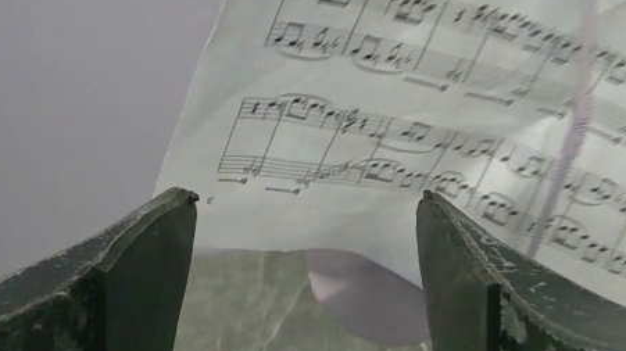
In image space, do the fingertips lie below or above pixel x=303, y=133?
Below.

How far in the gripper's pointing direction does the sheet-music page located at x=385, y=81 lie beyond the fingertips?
4 cm.

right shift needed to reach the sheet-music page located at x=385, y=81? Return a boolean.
True

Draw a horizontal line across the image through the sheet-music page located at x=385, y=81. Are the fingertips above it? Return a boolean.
False.

